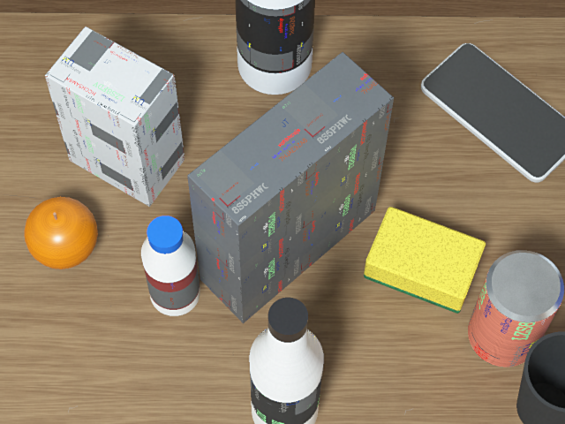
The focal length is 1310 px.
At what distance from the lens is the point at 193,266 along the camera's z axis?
1152 millimetres

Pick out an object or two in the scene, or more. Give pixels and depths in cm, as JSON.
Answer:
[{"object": "bottle", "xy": [170, 267], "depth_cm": 112.7}]

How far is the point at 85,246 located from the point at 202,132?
0.598 ft

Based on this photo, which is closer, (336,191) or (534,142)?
(336,191)

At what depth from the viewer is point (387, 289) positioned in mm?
1232

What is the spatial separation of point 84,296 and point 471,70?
0.451 meters

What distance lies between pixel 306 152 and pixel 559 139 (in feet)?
1.158

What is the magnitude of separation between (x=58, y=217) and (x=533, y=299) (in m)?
0.431

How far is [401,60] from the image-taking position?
1343 millimetres

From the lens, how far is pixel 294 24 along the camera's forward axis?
121.8 centimetres

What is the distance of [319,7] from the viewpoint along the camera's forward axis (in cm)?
230.6

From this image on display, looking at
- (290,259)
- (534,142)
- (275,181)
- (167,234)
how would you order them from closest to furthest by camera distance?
(275,181) < (167,234) < (290,259) < (534,142)

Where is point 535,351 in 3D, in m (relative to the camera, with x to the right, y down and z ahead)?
(0.215, 0.118, 1.111)

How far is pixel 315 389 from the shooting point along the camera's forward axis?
107.3cm

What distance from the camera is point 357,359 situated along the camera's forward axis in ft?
3.941

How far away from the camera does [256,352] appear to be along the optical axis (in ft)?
3.416

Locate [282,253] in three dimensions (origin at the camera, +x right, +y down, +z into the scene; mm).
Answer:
(0, 37, 1154)

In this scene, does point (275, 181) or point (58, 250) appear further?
point (58, 250)
